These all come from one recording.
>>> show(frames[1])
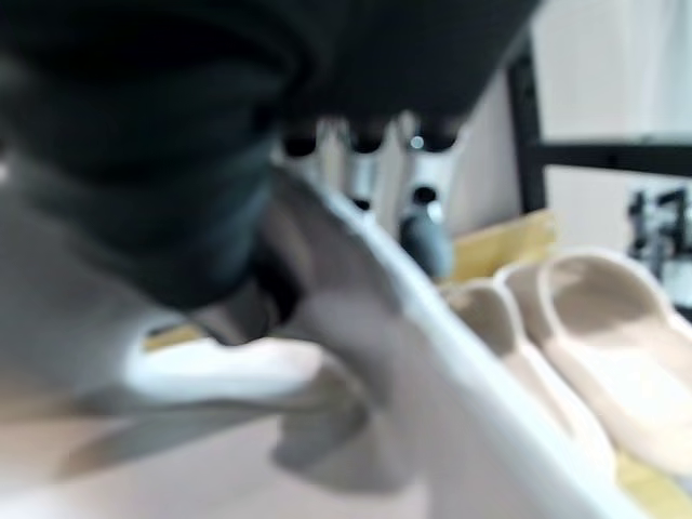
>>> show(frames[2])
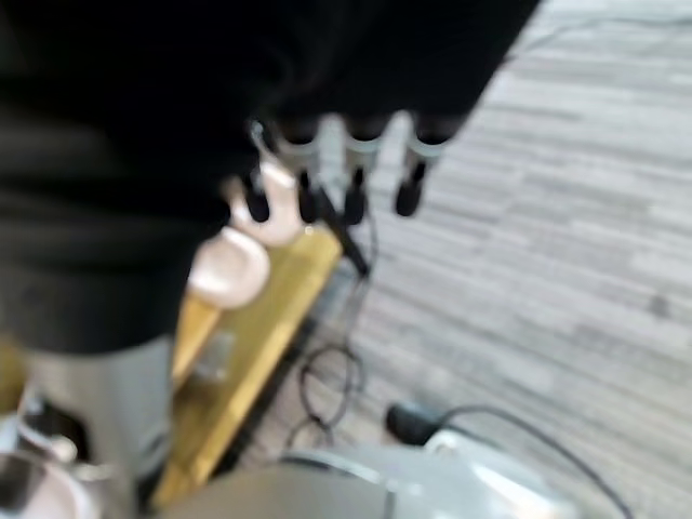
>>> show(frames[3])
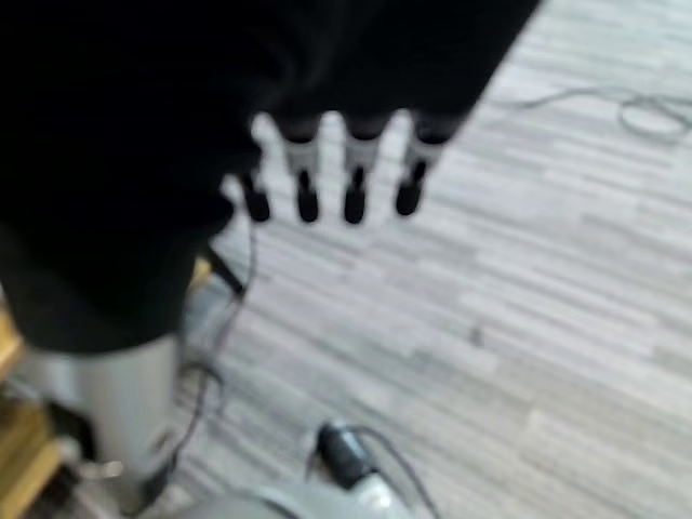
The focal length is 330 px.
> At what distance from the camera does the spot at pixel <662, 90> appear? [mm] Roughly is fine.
754 millimetres
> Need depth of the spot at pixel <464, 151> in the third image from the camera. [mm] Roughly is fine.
736 millimetres
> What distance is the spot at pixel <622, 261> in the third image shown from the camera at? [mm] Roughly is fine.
567 millimetres
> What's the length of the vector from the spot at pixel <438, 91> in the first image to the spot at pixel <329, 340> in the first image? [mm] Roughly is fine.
77 millimetres
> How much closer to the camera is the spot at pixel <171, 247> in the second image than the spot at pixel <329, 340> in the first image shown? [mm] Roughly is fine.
47 millimetres
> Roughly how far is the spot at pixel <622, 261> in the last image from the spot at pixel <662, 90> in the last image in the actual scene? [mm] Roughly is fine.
517 millimetres
